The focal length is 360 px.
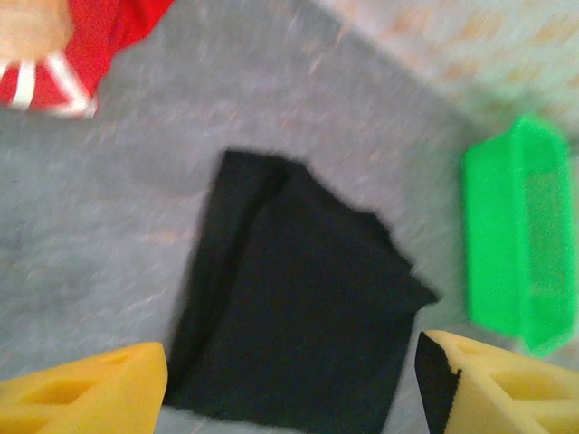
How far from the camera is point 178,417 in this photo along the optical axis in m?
0.292

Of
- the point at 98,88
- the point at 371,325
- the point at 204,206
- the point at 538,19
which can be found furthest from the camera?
the point at 538,19

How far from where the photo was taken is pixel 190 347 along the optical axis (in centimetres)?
28.9

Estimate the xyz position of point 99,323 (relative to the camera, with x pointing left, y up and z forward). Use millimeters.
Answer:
(136, -78, 260)

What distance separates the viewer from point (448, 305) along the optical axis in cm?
56.4

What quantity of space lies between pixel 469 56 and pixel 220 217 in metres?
0.458

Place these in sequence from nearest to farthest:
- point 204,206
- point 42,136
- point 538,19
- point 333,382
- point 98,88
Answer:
1. point 42,136
2. point 98,88
3. point 204,206
4. point 333,382
5. point 538,19

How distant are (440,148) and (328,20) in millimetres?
276

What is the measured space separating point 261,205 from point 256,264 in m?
0.056

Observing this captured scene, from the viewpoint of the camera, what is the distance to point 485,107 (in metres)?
0.644

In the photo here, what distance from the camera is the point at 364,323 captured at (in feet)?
1.292

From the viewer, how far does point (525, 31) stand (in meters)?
0.464

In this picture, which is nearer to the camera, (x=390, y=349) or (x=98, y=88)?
(x=98, y=88)

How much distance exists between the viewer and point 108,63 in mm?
244

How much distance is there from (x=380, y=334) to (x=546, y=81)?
491 mm

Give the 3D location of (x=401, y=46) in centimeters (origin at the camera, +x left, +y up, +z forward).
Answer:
(-16.8, 24.9, 51.2)

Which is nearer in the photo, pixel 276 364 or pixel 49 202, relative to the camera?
pixel 49 202

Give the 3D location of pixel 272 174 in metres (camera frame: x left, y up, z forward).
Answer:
(0.012, 0.042, 0.348)

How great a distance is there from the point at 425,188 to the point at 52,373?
0.542m

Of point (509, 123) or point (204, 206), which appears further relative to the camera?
point (509, 123)

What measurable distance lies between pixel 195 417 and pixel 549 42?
2.042 feet

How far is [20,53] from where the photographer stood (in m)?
0.208

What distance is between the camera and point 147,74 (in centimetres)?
29.1
